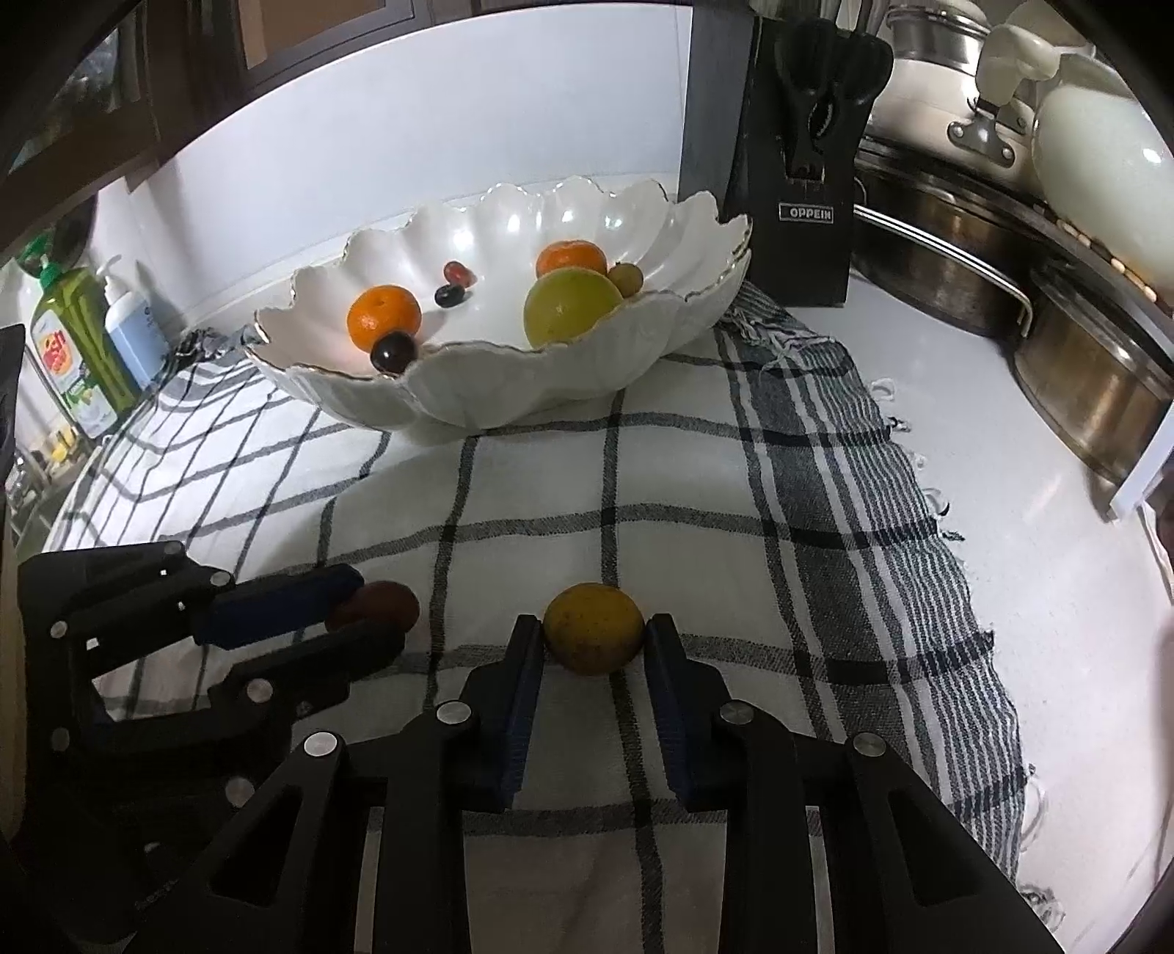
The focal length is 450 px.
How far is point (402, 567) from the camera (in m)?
0.16
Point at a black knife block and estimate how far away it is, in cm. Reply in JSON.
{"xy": [752, 160], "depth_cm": 19.5}
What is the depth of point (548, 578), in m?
0.15
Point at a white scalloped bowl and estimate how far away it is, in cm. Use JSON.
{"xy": [478, 376], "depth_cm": 13.5}
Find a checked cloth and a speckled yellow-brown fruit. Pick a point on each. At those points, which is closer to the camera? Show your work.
Checked cloth: at (743, 492), depth: about 16.8 cm
Speckled yellow-brown fruit: at (593, 624), depth: about 11.3 cm
Comparison: 11.3 < 16.8
Closer: speckled yellow-brown fruit
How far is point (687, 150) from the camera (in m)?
0.27
